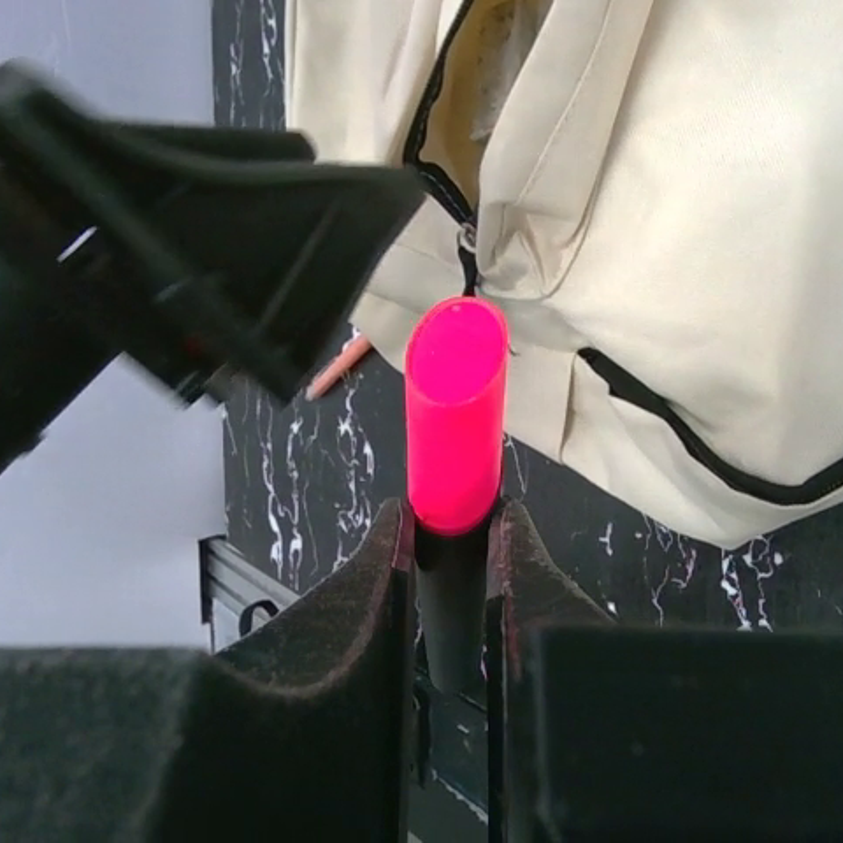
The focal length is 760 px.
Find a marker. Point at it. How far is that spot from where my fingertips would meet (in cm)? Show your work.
Where the fingertips would meet: at (458, 519), depth ≈ 14.9 cm
Marker: at (457, 341), depth ≈ 12.1 cm
Forward = object depth - fingertip depth = 12.1 - 14.9 = -2.8 cm
Right of the fingertips ≈ 0.1 cm
Down from the fingertips ≈ -3.1 cm
Distance = √(forward² + right² + down²) = √((-2.8)² + 0.1² + (-3.1)²) = 4.2 cm
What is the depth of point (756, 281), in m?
0.239
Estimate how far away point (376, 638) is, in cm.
8.0
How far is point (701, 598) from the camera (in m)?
0.339
